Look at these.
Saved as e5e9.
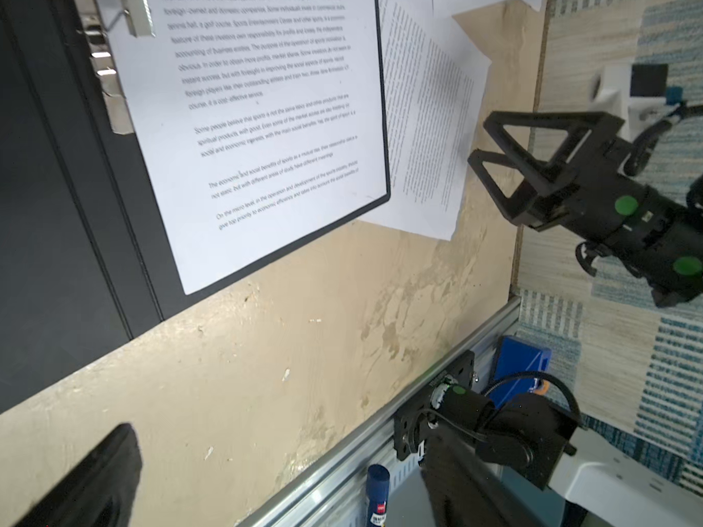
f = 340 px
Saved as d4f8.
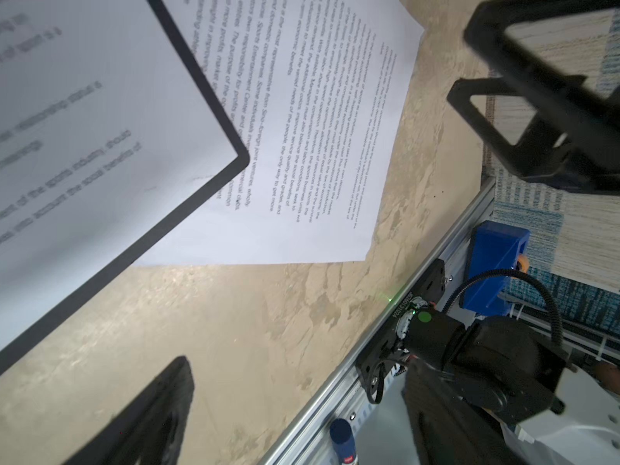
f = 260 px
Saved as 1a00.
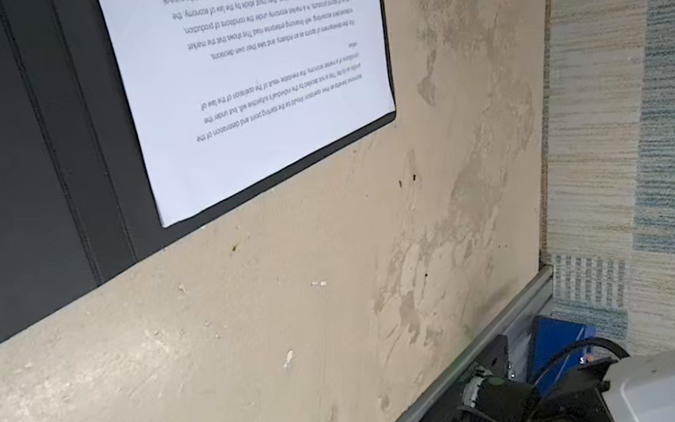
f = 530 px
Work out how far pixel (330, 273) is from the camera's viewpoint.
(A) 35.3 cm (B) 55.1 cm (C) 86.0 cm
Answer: (A)
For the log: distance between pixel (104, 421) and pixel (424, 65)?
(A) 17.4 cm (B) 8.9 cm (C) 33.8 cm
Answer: (C)
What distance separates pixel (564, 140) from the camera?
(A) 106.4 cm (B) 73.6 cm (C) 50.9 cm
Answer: (B)
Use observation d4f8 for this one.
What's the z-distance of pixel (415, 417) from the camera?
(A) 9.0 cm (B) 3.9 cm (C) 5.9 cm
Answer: (A)
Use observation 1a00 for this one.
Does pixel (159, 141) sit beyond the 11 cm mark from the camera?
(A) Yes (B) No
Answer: (A)
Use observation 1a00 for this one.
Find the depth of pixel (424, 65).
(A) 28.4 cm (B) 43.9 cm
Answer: (B)
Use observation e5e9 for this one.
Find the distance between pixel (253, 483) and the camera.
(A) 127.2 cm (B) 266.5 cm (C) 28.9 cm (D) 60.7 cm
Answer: (C)
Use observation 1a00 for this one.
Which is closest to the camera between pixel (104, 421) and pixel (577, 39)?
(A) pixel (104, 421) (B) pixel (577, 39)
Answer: (A)
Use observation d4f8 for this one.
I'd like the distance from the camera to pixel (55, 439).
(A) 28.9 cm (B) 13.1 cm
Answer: (B)
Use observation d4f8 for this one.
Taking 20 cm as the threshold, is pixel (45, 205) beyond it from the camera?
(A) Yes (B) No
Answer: (B)
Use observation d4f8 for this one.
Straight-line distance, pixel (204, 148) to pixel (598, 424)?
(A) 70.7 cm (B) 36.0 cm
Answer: (B)
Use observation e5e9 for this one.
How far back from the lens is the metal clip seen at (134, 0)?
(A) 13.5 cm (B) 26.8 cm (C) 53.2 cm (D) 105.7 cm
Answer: (A)
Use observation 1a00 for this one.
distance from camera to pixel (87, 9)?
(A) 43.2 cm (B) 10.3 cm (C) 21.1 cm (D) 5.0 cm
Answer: (C)
